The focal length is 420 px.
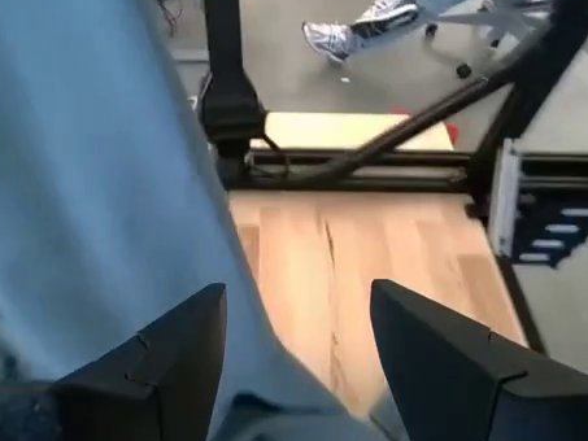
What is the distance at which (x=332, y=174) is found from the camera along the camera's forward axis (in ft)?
2.166

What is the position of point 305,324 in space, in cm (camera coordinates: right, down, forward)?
(1.3, 13.0, 52.5)

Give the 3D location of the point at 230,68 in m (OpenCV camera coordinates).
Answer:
(-0.076, -0.181, 0.496)

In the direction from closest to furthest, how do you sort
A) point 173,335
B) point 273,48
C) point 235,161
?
point 173,335
point 235,161
point 273,48

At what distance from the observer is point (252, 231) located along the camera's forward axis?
61.1cm

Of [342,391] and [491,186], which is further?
[491,186]

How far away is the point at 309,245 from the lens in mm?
601

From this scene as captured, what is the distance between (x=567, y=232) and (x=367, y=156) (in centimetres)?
41.9

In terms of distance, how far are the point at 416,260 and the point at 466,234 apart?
0.097 m

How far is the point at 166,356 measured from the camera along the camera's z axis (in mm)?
64

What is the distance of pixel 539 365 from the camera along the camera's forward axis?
0.065 m

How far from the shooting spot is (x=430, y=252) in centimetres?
61.0

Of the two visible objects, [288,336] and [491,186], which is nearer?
[288,336]

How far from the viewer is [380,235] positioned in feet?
2.042

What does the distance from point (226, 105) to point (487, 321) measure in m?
0.424

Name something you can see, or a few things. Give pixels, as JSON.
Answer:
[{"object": "fabric", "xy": [39, 183]}]

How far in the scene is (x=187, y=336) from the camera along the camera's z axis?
7.1cm
